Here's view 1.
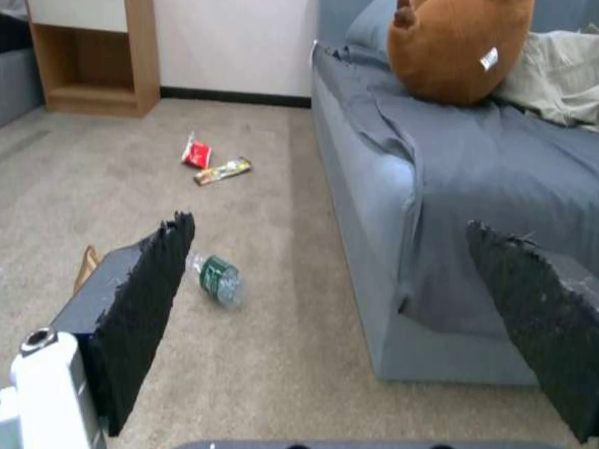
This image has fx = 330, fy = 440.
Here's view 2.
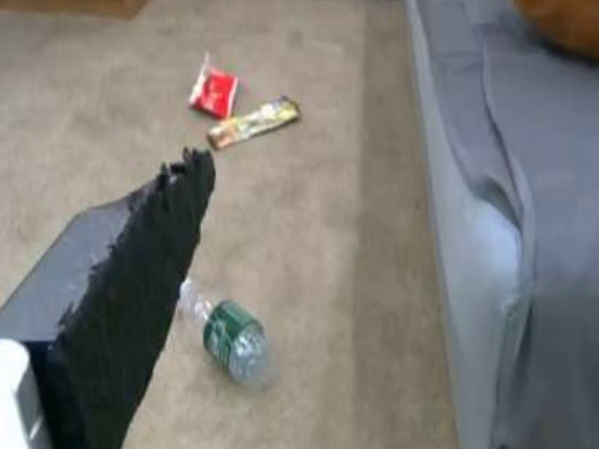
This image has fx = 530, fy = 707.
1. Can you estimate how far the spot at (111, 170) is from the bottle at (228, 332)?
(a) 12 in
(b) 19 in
(b) 19 in
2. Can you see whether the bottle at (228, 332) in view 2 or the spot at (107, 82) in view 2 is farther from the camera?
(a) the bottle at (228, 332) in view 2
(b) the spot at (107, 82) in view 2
(b) the spot at (107, 82) in view 2
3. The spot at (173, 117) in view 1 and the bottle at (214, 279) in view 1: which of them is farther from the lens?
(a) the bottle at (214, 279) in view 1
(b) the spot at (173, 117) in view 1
(b) the spot at (173, 117) in view 1
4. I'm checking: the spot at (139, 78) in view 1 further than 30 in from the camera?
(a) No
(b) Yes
(b) Yes
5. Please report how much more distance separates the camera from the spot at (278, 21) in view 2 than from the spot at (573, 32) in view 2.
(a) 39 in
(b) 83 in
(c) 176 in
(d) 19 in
(a) 39 in
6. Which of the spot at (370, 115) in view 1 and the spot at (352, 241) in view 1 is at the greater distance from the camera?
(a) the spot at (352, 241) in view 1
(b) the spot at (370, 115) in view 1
(a) the spot at (352, 241) in view 1
